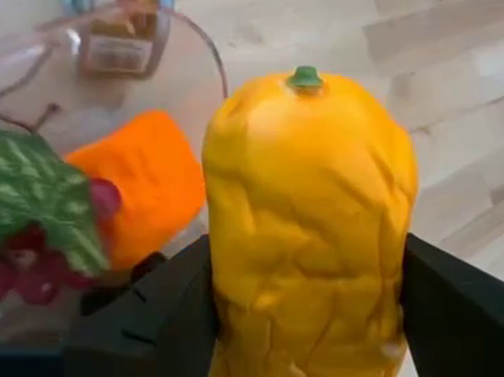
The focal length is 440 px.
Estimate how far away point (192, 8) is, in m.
0.27
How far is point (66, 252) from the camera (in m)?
0.13
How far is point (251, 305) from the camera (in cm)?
8.6
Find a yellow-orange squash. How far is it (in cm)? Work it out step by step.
Position in the image: (305, 223)
Edges: (210, 240), (405, 240)
Apparent span = 405 − 210 = 195 px
True span ≈ 3.9 cm
Depth = focal length × true span ÷ apparent span = 440 × 3.9 ÷ 195 = 8.8 cm
